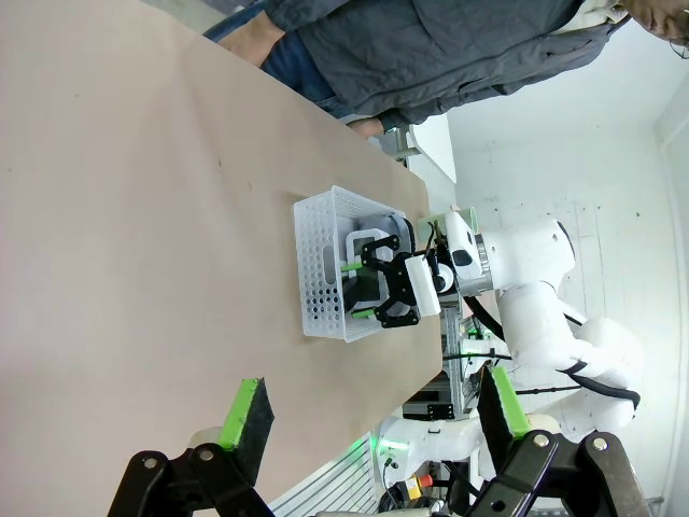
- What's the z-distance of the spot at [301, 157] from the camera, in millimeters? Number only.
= 593
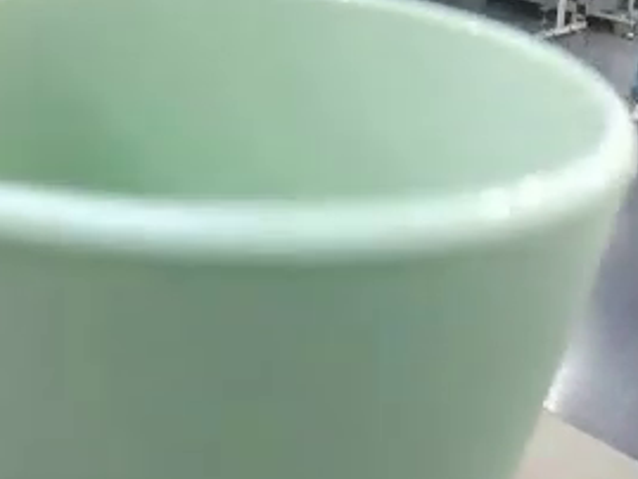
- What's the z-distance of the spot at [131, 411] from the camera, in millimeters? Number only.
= 62
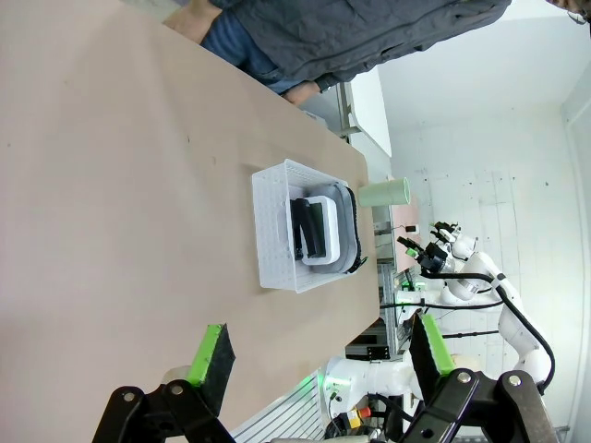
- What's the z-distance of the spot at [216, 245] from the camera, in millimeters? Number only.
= 469
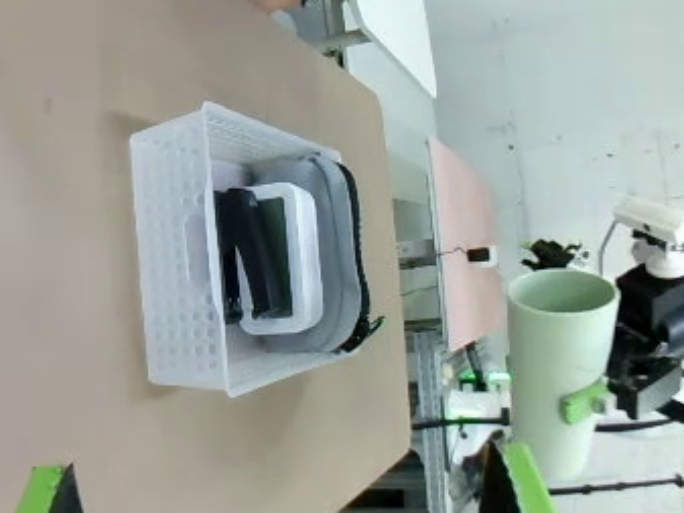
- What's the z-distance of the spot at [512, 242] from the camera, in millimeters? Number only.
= 3432
